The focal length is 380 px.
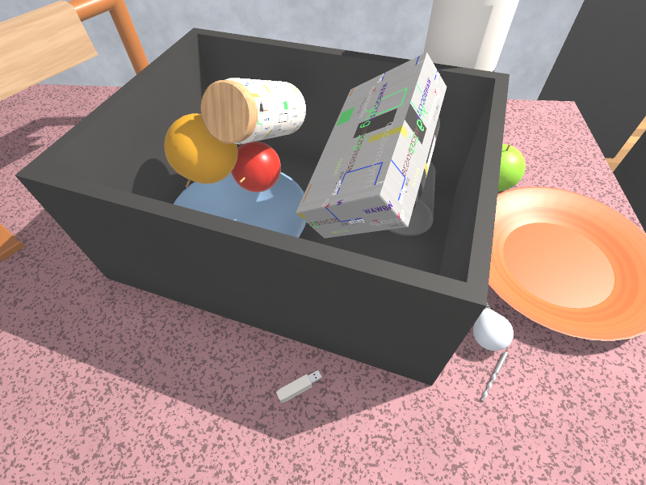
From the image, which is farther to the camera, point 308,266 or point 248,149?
point 248,149

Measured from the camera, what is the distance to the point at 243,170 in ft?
1.50

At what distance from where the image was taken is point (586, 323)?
1.322 feet

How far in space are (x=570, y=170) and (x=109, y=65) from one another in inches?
37.92

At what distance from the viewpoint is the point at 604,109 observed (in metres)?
1.55

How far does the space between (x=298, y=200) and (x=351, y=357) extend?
0.21 metres

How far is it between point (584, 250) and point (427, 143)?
0.949 feet

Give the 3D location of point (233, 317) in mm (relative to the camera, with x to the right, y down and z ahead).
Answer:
(-100, 83, 422)

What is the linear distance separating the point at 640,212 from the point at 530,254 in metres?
0.43

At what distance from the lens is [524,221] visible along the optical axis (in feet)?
1.64

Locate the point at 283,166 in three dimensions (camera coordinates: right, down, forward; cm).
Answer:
(-6.1, -11.6, 58.0)

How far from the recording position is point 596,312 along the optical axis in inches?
16.46

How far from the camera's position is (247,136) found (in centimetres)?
38.1

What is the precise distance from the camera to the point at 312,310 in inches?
13.40

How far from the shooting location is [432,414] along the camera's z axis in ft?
1.20

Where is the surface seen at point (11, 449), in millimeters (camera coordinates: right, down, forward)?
(-291, 194, 354)

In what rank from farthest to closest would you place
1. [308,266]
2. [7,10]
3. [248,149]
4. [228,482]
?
[7,10] → [248,149] → [228,482] → [308,266]

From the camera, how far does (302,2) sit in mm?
728

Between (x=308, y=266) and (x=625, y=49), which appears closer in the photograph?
(x=308, y=266)

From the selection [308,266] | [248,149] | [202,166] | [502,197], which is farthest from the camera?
[502,197]

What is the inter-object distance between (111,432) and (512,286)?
0.45m

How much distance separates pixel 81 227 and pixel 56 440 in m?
0.20
